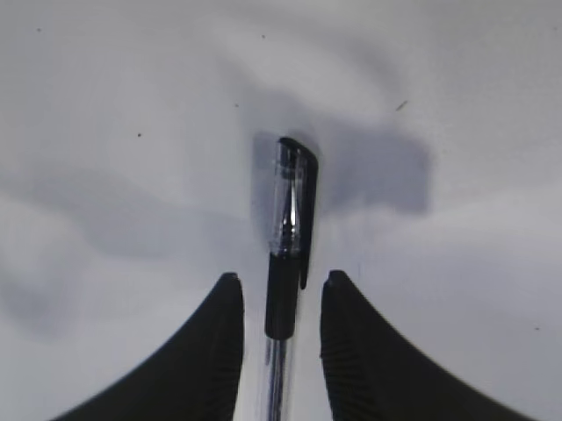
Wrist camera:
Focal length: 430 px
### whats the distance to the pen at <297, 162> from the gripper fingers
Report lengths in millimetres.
36

